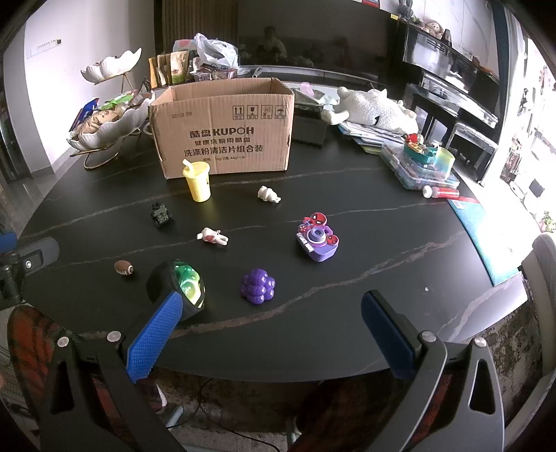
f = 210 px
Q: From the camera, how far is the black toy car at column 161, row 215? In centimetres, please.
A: 28.0
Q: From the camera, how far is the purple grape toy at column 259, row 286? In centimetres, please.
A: 21.7
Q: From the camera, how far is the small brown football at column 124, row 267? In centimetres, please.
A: 22.3
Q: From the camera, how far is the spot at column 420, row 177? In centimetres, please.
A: 36.5
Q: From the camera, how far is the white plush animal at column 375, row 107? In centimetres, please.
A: 47.4
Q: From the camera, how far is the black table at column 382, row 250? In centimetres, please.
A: 28.1
